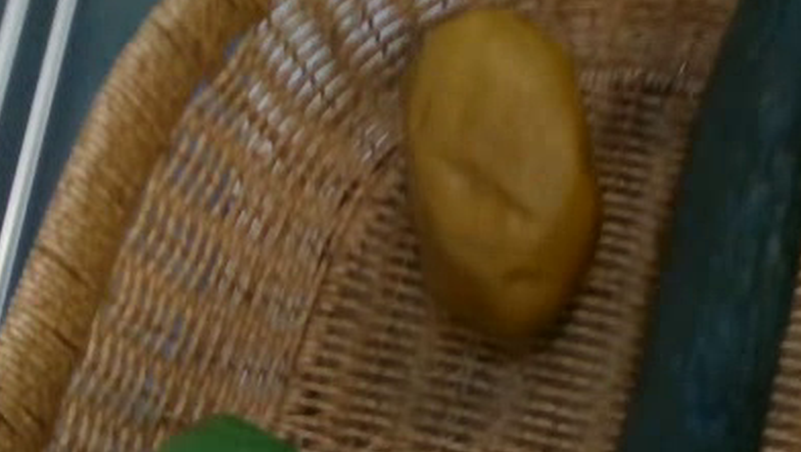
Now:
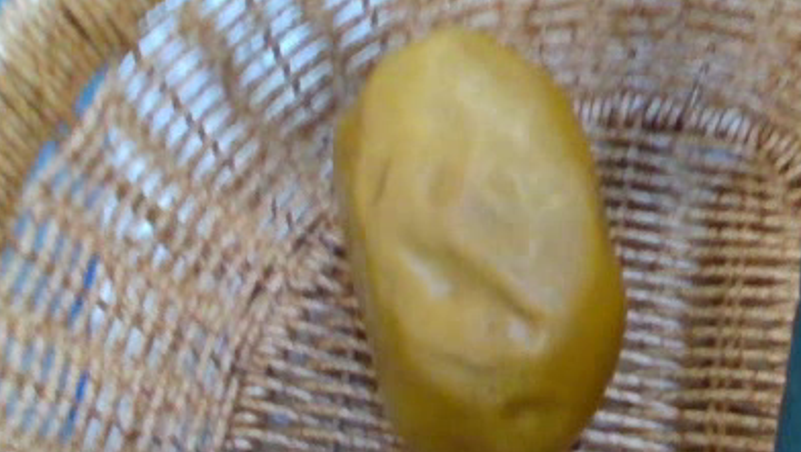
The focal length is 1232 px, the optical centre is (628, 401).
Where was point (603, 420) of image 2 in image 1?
[589, 303]
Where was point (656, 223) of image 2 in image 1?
[644, 162]
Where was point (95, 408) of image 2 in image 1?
[223, 271]
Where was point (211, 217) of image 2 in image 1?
[316, 142]
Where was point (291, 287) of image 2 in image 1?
[370, 196]
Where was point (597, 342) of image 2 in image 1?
[575, 236]
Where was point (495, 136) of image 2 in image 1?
[509, 84]
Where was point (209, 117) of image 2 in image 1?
[319, 69]
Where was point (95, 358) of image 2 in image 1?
[225, 236]
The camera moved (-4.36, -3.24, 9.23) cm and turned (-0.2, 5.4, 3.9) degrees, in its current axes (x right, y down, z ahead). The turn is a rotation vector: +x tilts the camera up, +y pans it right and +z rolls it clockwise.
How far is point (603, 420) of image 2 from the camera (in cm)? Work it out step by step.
Match in image 1: (589, 303)
Lens distortion: small
Corrected for the turn = (589, 303) rotated by (0.2, -5.4, -3.9) degrees = (465, 305)
Shift in x = 465 - 603 = -138 px
Pixels from centre = 465 - 628 = -163 px
Depth = (focal length * move right - pixels from centre * move ahead) / shift = (1232 * (-4.36) - (-163) * 9.23) / (-138) = (-5371.52 - (-1504.49)) / (-138) = -3867.03 / (-138) = 28.0 cm
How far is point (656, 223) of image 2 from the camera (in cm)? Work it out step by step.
Match in image 1: (644, 162)
Lens distortion: small
Corrected for the turn = (644, 162) rotated by (0.2, -5.4, -3.9) degrees = (511, 160)
Shift in x = 511 - 656 = -145 px
Pixels from centre = 511 - 628 = -117 px
Depth = (focal length * move right - pixels from centre * move ahead) / shift = (1232 * (-4.36) - (-117) * 9.23) / (-145) = (-5371.52 - (-1079.91)) / (-145) = -4291.61 / (-145) = 29.6 cm
